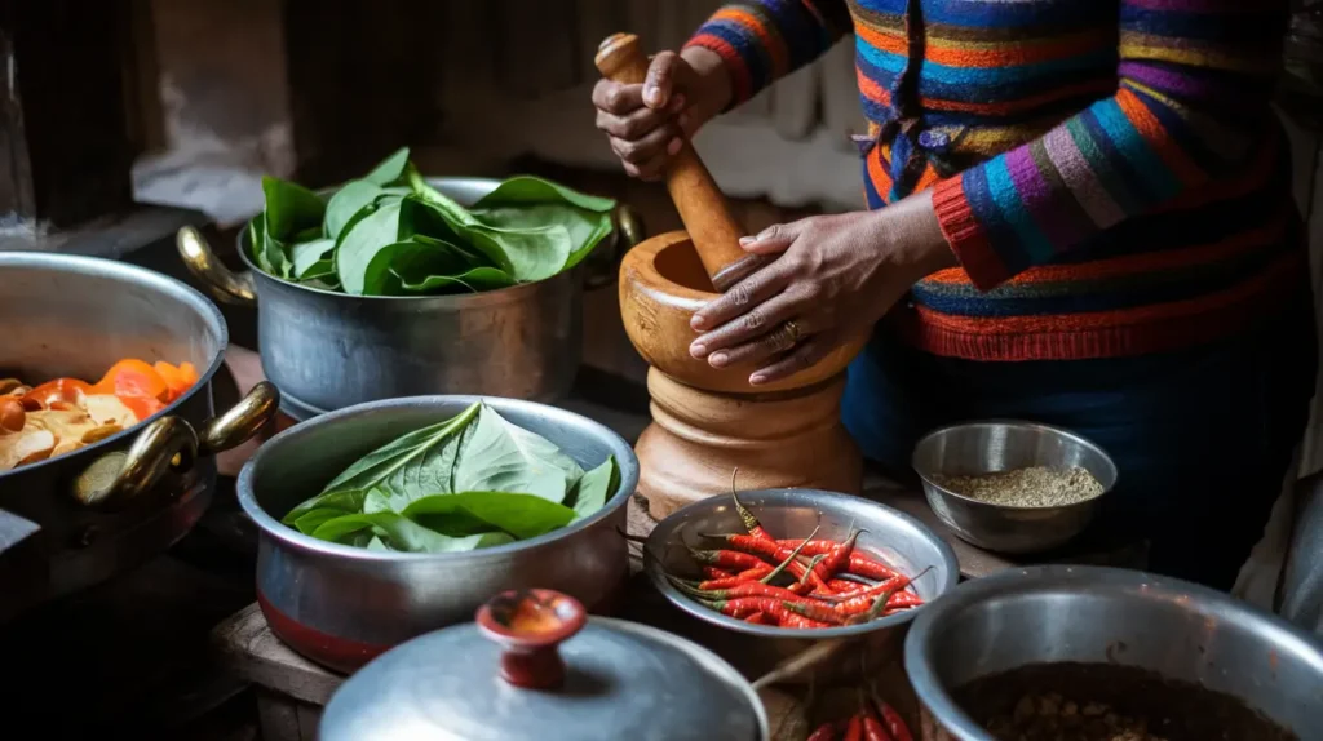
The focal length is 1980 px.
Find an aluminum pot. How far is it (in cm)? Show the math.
Location: (408, 329)
Opposite edges: (218, 297), (580, 329)
Span in pixels = sqrt((580 - 218)^2 + (329 - 297)^2) = 363 px
Real span ≈ 27.5 cm
Distance = focal length * real span / span in pixels = 1980 * 27.5 / 363 = 150.0 cm
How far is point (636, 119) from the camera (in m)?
1.533
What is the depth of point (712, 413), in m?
1.440
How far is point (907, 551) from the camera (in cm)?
133.3
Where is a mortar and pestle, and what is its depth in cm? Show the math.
Location: (711, 394)
Opposite edges: (607, 41), (762, 486)
Span in pixels = sqrt((762 - 607)^2 + (486 - 41)^2) = 471 px
Real span ≈ 34.5 cm
Distance = focal length * real span / span in pixels = 1980 * 34.5 / 471 = 145.0 cm
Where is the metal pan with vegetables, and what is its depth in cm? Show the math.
Location: (417, 284)
Opposite edges: (215, 296), (611, 273)
Span in pixels = sqrt((611 - 215)^2 + (296 - 273)^2) = 397 px
Real span ≈ 31.0 cm
Distance = focal length * real span / span in pixels = 1980 * 31.0 / 397 = 154.6 cm
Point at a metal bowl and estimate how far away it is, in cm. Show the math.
Location: (399, 582)
Opposite edges: (261, 555), (622, 511)
Span in pixels = sqrt((622 - 261)^2 + (555 - 511)^2) = 364 px
Real span ≈ 22.7 cm
Distance = focal length * real span / span in pixels = 1980 * 22.7 / 364 = 123.5 cm
